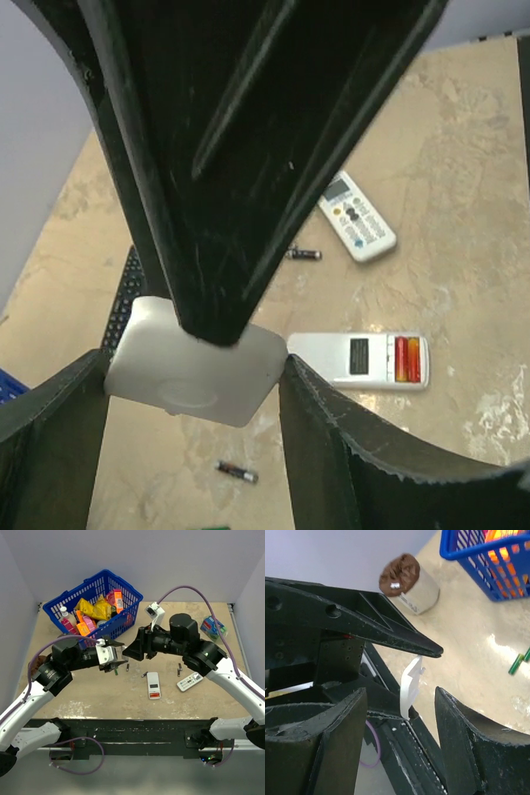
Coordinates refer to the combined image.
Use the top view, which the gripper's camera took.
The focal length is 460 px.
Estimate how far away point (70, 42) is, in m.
0.10
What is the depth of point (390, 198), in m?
0.53
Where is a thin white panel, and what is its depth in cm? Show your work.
Position in the image: (188, 376)
Opposite edges: (120, 342), (273, 387)
Span in the image = √((273 − 120)² + (387 − 342)²) = 159 px
Actual span ≈ 4.6 cm
Depth = focal length × actual span ÷ span in the image = 460 × 4.6 ÷ 159 = 13.3 cm
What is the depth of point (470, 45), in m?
0.61
